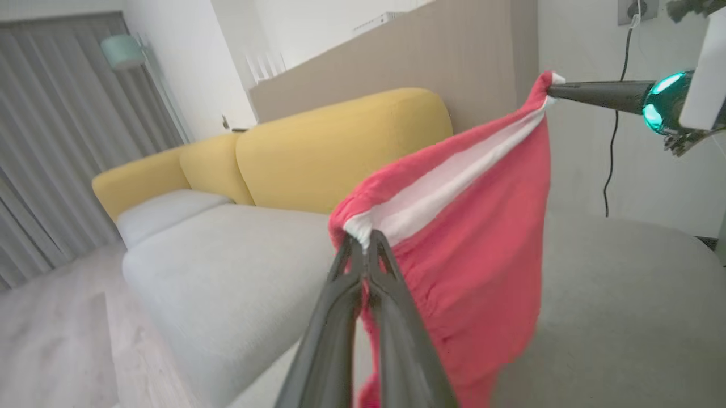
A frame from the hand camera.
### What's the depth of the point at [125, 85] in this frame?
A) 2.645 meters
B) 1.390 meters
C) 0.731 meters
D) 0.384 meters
A)

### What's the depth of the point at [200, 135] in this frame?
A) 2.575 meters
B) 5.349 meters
A)

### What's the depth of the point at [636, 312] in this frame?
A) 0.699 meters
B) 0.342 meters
B)

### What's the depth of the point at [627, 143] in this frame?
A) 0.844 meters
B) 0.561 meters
A)

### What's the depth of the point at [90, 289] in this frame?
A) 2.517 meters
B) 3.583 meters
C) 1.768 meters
C)

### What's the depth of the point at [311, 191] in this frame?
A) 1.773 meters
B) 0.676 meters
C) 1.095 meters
C)

